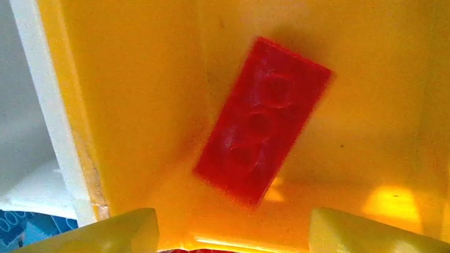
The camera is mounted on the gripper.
### Camera distance of the red rectangular plastic brick at (262, 120)? Give it in inches. Roughly is fine.
4

